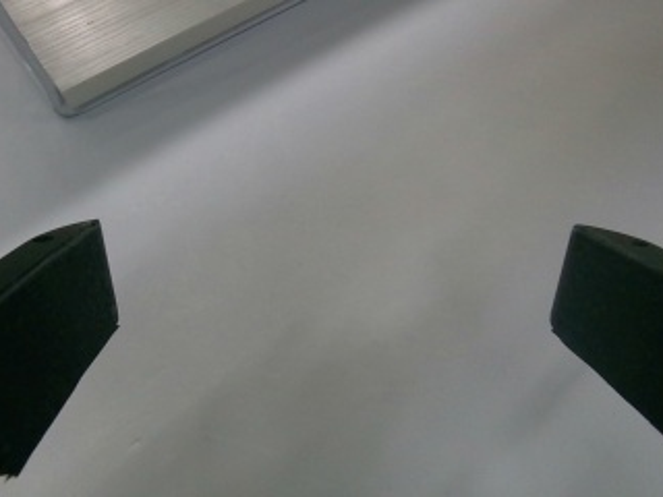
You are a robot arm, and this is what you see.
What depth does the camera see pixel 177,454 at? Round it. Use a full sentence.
From the lens, pixel 177,454 is about 0.12 m away.
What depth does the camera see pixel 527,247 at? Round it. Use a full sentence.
From the lens, pixel 527,247 is about 0.16 m away.
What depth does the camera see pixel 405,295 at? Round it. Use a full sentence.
From the lens, pixel 405,295 is about 0.15 m away.
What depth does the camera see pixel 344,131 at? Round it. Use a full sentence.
From the lens, pixel 344,131 is about 0.19 m away.
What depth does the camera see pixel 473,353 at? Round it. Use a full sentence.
From the lens, pixel 473,353 is about 0.14 m away.
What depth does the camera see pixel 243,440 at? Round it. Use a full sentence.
From the lens, pixel 243,440 is about 0.12 m away.
